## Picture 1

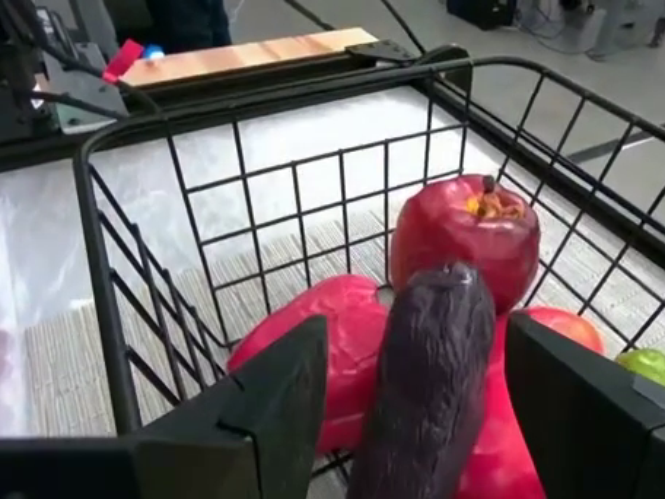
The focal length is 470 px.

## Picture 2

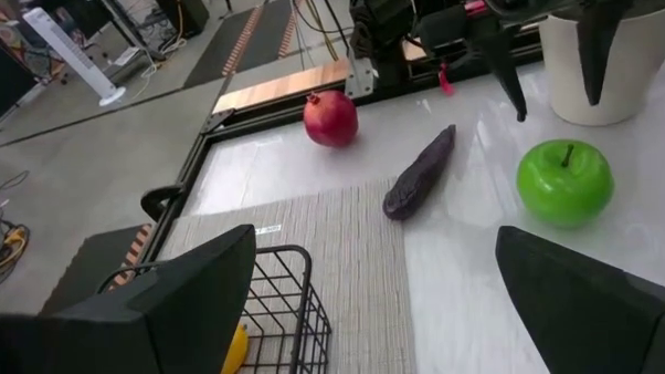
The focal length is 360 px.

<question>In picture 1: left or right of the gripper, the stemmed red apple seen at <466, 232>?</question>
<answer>right</answer>
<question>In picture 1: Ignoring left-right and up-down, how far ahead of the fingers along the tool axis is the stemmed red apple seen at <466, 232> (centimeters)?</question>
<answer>10.7 cm</answer>
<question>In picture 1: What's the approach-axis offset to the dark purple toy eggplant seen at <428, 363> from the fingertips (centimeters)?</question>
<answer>3.4 cm</answer>
